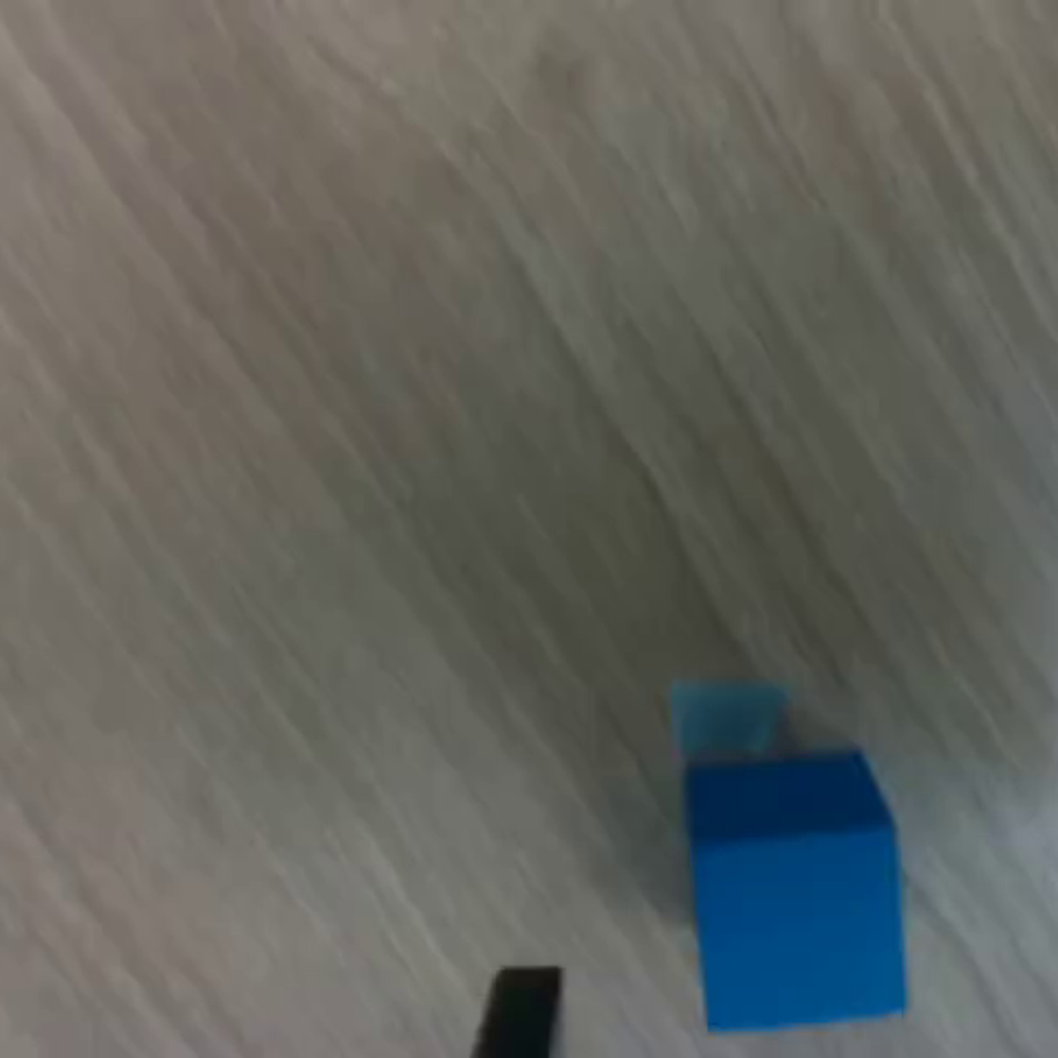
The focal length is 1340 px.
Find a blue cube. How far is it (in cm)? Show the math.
Location: (796, 876)
Edges: (695, 900), (899, 881)
Span in pixels = √((899 - 695)² + (900 - 881)²) = 205 px
Actual span ≈ 2.5 cm
Distance from the camera = focal length · actual span / span in pixels = 1340 · 2.5 / 205 = 16.3 cm
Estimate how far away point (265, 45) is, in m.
0.167
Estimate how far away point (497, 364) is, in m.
0.176
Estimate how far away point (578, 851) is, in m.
0.190
